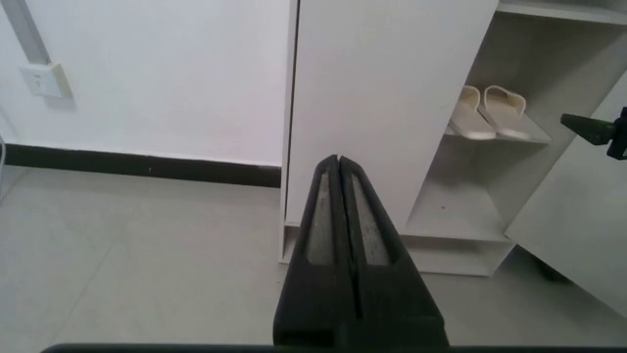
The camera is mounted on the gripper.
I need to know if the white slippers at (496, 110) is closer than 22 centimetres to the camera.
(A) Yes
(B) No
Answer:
(B)
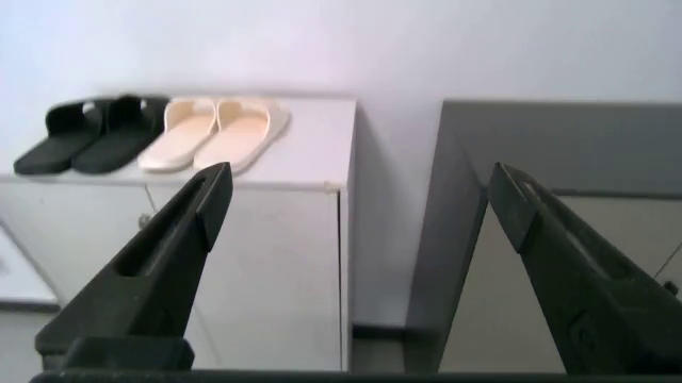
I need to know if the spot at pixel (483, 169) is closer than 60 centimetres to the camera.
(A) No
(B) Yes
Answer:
(B)
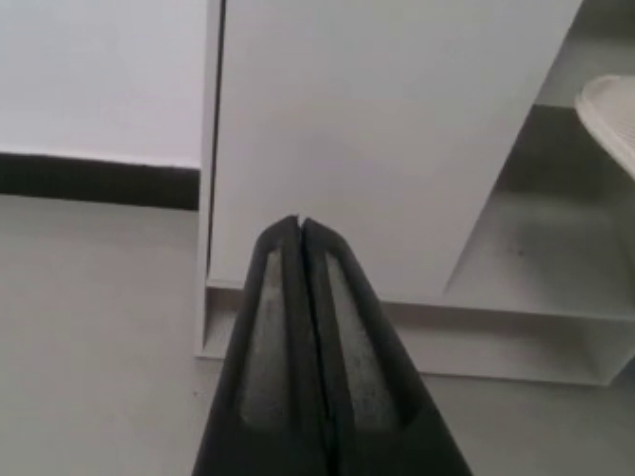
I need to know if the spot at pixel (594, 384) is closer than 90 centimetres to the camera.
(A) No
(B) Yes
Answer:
(B)
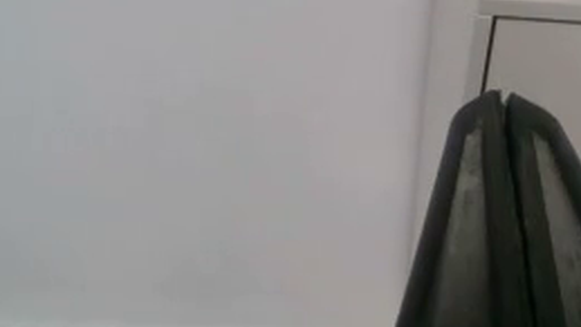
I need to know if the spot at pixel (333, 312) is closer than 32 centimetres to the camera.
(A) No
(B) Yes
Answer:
(A)
